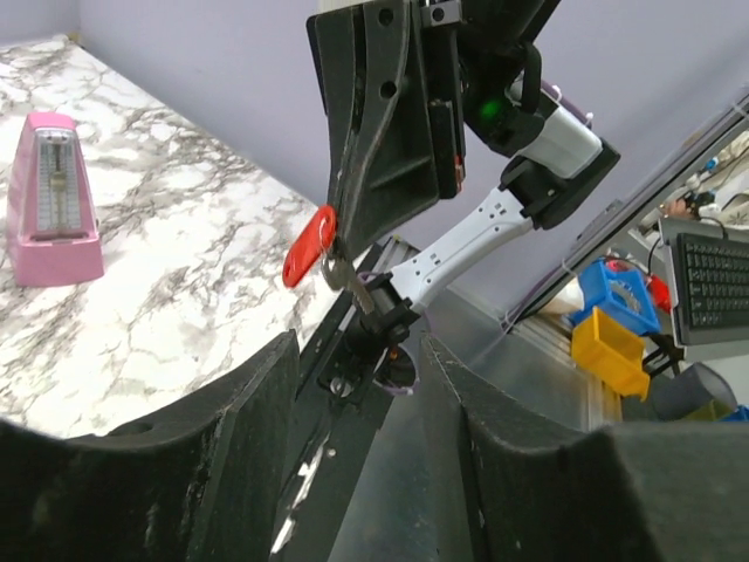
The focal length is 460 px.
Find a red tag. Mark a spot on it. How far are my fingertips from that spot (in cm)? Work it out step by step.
Where the fingertips would meet: pixel (357, 344), depth ≈ 14.9 cm
Red tag: pixel (316, 239), depth ≈ 19.2 cm
Forward = object depth - fingertip depth = 19.2 - 14.9 = 4.3 cm
Right of the fingertips ≈ -1.9 cm
Down from the fingertips ≈ -3.8 cm
Distance = sqrt(forward^2 + right^2 + down^2) = sqrt(4.3^2 + (-1.9)^2 + (-3.8)^2) = 6.0 cm
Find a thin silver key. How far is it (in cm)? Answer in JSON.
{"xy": [339, 275], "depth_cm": 20.2}
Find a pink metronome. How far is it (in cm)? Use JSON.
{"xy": [53, 233], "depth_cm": 52.4}
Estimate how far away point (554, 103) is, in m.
0.35
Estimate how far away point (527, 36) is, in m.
0.30
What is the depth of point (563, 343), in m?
1.00
